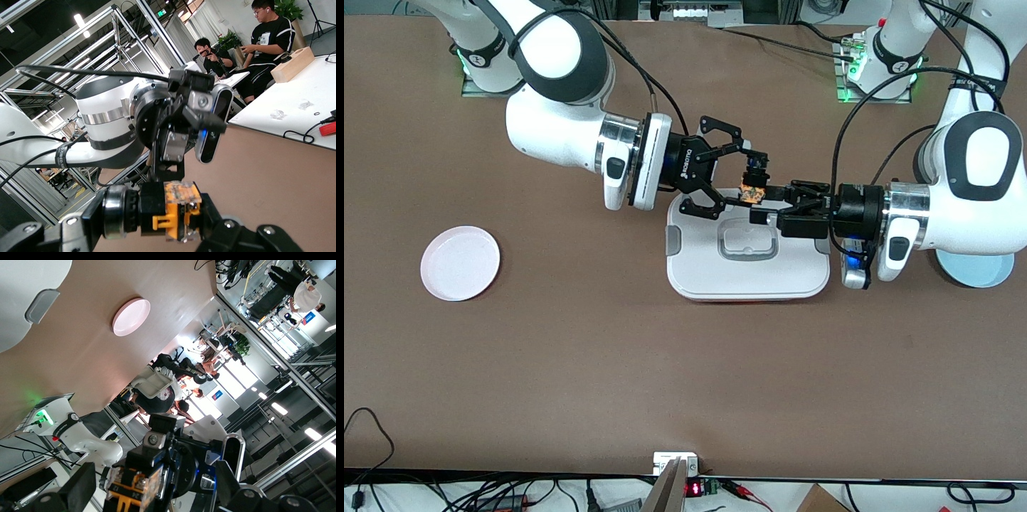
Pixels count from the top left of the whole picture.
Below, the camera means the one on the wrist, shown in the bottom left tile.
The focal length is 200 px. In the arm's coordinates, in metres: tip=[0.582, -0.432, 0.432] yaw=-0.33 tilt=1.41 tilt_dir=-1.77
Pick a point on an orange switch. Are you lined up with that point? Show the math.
Orange switch: at (137, 487)
Spot straight below the gripper: (156, 464)
Error right in the picture ≈ -0.013 m
Error up in the picture ≈ 0.026 m, after correcting for the viewing angle (in raw pixels, the point is below the landing spot)
Picture right, in the arm's axes = (cos(yaw), sin(yaw)) = (cos(-0.33), sin(-0.33)) = (0.946, -0.324)
Picture up, in the arm's axes = (-sin(yaw), cos(yaw)) = (0.324, 0.946)
Move = error right × picture right + error up × picture up = -0.013 × (0.946, -0.324) + 0.026 × (0.324, 0.946) = (-0.004, 0.029) m
New position = tip + move = (0.582, -0.432) + (-0.004, 0.029) = (0.578, -0.403) m
Length of the move = √((-0.004)² + 0.029²) = 0.029 m
Lined up (within 0.02 m)? 0.029 ≥ 0.02, so no
